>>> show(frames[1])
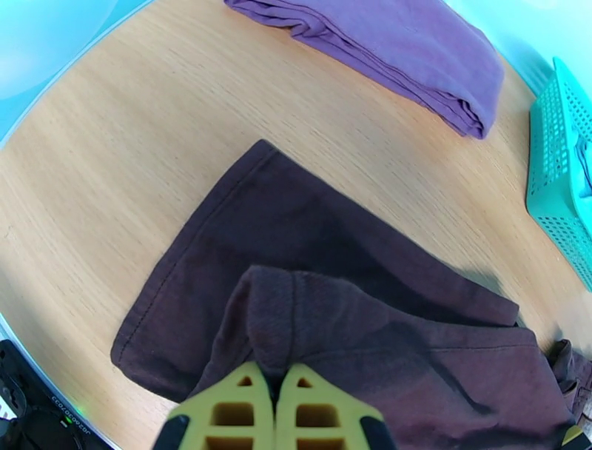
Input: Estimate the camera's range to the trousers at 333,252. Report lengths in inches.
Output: 9.5 inches
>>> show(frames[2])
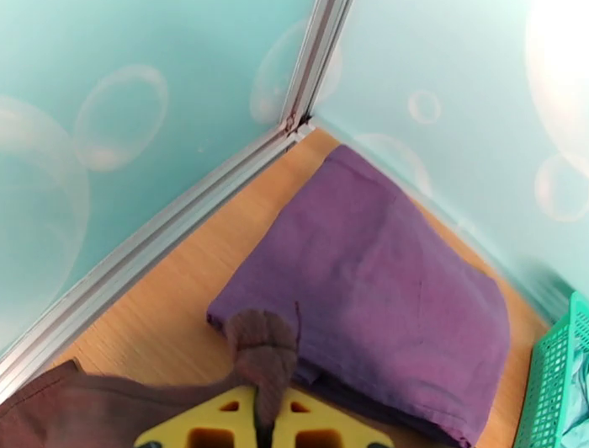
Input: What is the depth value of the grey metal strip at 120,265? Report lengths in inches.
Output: 14.3 inches
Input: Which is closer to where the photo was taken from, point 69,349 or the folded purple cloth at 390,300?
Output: Point 69,349
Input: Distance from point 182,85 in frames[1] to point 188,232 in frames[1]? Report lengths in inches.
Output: 5.3 inches
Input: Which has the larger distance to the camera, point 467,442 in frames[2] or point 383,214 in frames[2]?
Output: Point 383,214 in frames[2]
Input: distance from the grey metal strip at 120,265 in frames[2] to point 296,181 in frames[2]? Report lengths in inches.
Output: 9.2 inches
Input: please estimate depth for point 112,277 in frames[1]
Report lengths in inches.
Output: 8.6 inches
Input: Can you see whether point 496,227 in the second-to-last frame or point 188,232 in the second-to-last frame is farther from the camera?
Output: Point 496,227 in the second-to-last frame
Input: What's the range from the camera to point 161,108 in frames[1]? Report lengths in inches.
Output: 9.6 inches
